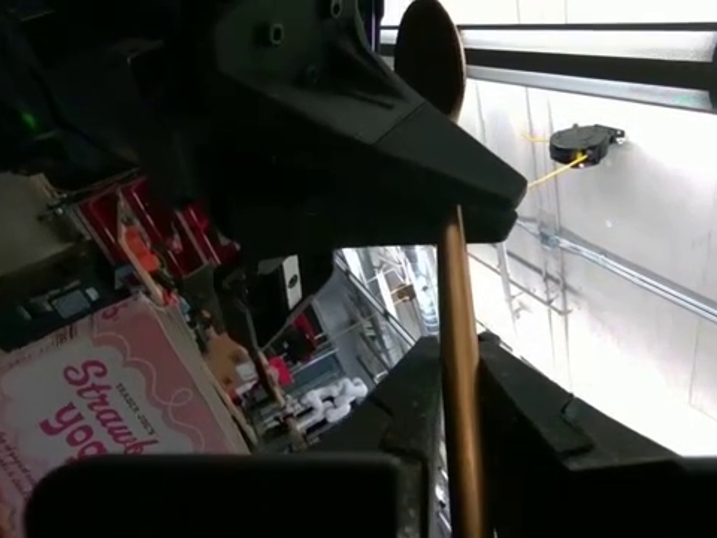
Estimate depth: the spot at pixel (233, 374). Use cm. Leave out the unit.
311
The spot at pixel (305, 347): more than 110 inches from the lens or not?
Yes
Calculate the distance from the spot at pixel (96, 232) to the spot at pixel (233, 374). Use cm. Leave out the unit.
116
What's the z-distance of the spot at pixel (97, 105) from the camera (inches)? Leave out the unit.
5
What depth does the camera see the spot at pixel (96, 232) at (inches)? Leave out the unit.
115
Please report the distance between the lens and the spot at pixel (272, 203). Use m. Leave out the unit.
0.13
